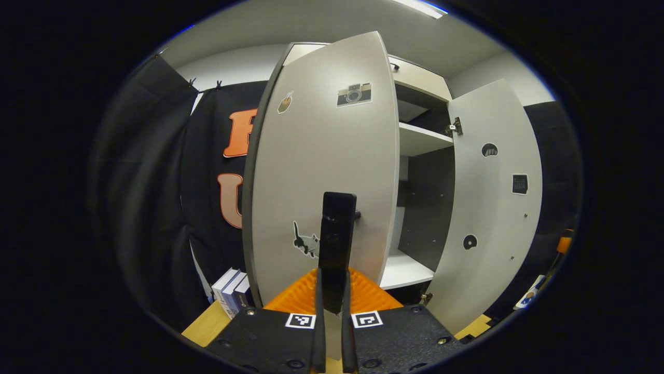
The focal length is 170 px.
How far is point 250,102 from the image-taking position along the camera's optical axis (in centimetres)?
74.4

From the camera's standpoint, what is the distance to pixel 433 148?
1.475 ft

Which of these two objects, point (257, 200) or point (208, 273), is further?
point (208, 273)

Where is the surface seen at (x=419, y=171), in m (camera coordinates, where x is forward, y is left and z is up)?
(0.552, -0.334, 0.072)

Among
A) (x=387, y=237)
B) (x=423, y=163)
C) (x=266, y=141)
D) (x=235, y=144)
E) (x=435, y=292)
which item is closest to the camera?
(x=387, y=237)

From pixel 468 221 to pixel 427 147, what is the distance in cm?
28.9

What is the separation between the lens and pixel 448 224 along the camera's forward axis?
0.372m

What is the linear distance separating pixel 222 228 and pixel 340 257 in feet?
2.945

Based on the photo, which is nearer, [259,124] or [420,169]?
[259,124]

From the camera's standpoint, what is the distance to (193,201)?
0.702 m

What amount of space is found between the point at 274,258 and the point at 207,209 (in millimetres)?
802

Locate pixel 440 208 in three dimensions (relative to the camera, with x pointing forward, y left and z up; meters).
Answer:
(0.422, -0.336, -0.068)

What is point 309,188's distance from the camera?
0.619 feet

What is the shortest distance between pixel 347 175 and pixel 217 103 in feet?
3.516

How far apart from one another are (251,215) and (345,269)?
0.732 ft

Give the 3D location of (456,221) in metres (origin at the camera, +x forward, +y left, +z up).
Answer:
(0.338, -0.336, -0.098)

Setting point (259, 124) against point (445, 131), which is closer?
point (259, 124)

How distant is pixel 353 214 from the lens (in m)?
0.121

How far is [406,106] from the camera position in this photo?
480mm

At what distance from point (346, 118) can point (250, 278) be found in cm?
37.1

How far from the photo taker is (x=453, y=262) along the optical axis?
306 millimetres

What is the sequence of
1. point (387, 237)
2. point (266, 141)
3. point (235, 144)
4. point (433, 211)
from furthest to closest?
point (235, 144)
point (433, 211)
point (266, 141)
point (387, 237)

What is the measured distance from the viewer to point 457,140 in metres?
0.341
